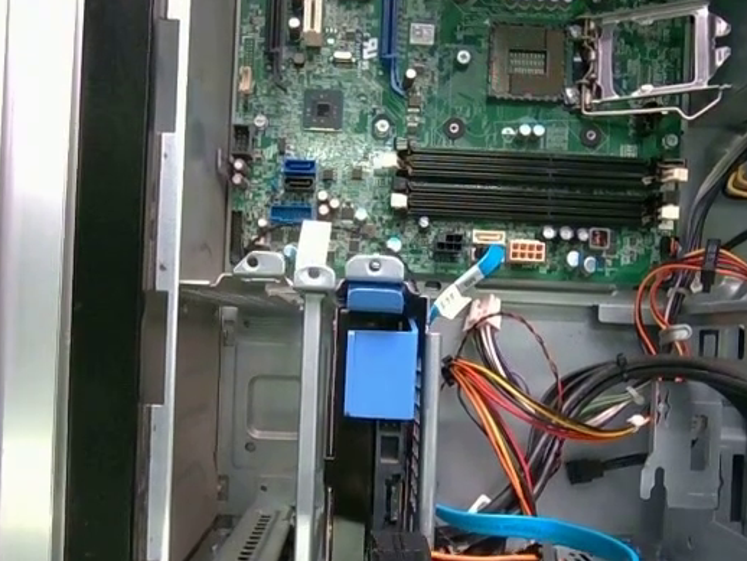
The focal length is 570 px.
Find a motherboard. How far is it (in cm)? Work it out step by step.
Position in the image: (408, 114)
Edges: (232, 134), (679, 134)
Apparent span = 679 - 232 = 447 px
Actual span ≈ 24.4 cm
Distance from the camera = focal length · actual span / apparent span = 570 · 24.4 / 447 = 31.1 cm
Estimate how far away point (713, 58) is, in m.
0.28
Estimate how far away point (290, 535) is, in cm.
27.9
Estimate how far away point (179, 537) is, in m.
0.24
